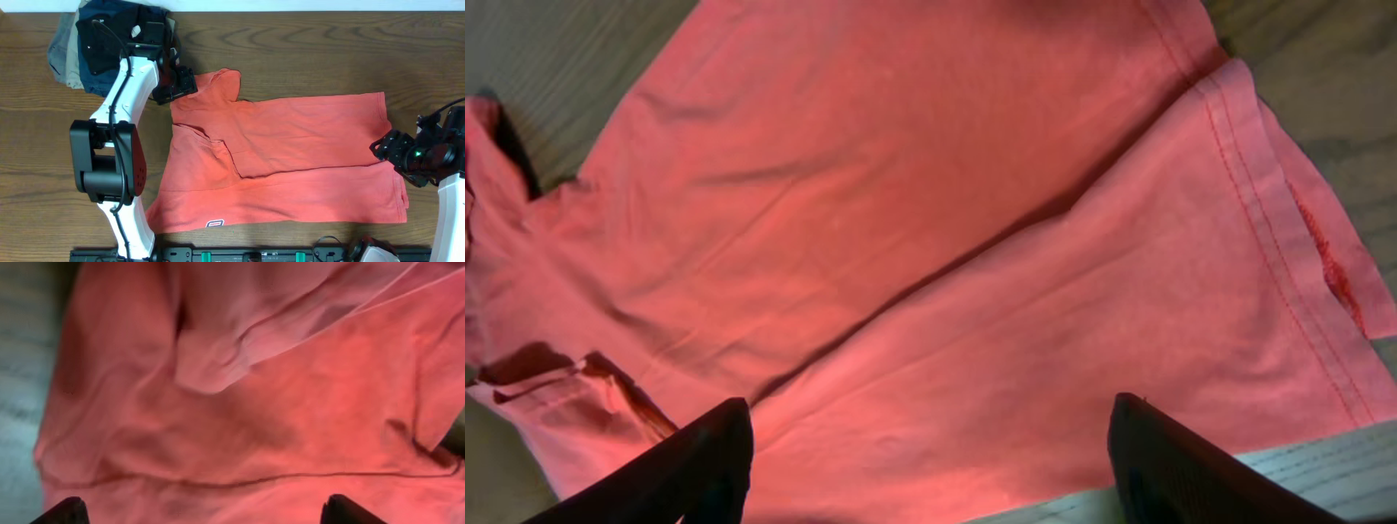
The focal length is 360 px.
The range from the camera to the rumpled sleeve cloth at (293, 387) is 17 cm.
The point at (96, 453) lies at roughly 14 cm from the camera.
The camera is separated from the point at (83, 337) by 12 cm.
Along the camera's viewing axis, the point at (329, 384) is 17 cm out.
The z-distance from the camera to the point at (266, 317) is 14 cm.
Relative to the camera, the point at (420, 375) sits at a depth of 18 cm.
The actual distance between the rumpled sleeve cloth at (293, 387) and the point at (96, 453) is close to 9 cm.
